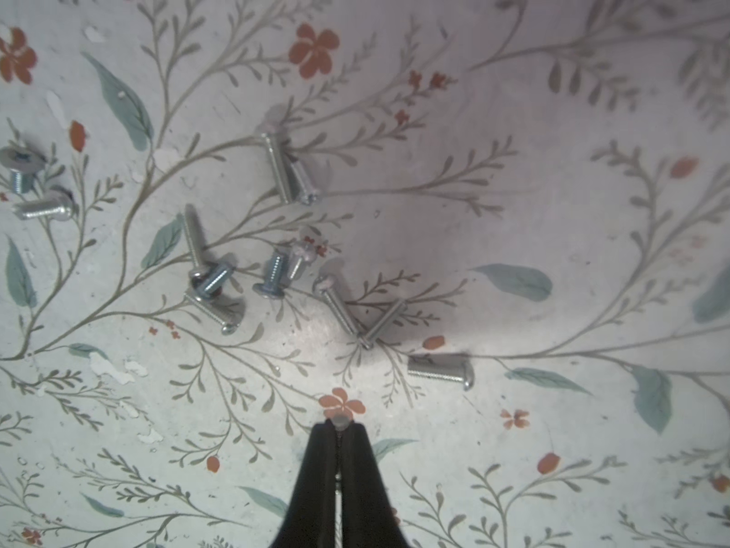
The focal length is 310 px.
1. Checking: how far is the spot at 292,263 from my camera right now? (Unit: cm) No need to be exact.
Approximately 11 centimetres
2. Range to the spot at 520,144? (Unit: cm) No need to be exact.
Approximately 10 centimetres
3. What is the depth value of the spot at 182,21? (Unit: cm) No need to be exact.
Approximately 9 centimetres
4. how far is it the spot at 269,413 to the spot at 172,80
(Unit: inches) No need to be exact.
Approximately 5 inches
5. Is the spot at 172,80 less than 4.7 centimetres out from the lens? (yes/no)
No
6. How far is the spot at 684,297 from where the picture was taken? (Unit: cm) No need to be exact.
Approximately 11 centimetres
